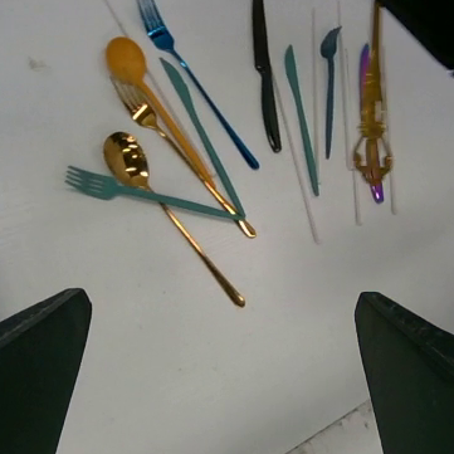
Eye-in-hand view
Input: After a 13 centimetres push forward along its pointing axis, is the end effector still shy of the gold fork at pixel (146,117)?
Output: Yes.
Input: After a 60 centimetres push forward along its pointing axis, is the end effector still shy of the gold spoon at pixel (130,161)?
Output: No.
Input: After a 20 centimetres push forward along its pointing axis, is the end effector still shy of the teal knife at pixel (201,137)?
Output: Yes.
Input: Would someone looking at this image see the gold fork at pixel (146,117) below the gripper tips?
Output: No.
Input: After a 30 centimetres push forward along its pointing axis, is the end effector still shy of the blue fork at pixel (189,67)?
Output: Yes.
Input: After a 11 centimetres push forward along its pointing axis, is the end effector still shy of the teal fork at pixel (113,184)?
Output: Yes.
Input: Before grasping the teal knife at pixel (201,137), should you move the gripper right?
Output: No.
